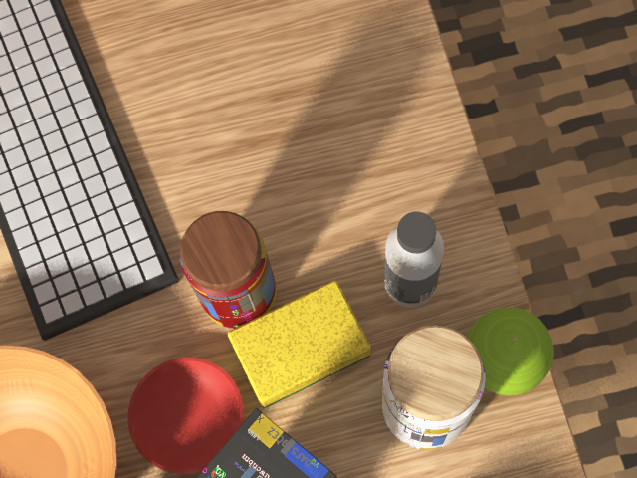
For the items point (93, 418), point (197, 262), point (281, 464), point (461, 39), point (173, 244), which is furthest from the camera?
point (461, 39)

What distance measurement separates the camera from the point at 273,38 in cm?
108.6

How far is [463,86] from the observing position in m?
1.864

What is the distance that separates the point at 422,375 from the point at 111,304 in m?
0.313

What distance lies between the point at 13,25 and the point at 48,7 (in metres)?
0.037

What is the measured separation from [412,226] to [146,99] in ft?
1.100

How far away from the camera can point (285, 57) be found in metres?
1.079

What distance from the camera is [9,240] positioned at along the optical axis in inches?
40.12

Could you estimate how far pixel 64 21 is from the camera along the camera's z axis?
42.75 inches

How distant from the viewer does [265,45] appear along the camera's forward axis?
108.4 cm

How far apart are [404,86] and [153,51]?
24.4 cm

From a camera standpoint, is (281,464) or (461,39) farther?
(461,39)

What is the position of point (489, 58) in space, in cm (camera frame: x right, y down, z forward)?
(28.4, -30.0, 187.8)

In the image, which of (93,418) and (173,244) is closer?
(93,418)

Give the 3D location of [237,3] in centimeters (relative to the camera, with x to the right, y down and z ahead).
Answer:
(-7.9, -22.9, 109.9)

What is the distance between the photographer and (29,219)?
1.024 m

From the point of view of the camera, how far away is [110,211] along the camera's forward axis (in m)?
1.020
